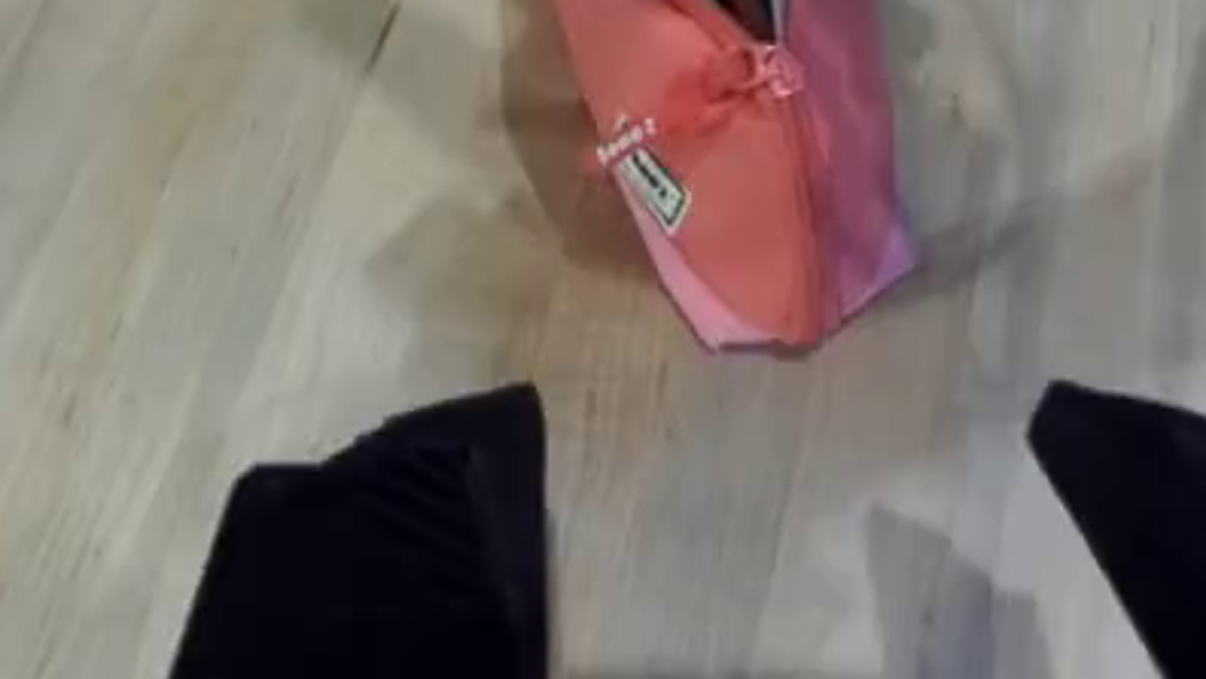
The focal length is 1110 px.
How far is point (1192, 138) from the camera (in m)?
0.385
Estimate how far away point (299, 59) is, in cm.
42.1
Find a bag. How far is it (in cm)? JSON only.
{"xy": [741, 117], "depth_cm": 30.3}
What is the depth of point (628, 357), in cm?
37.0
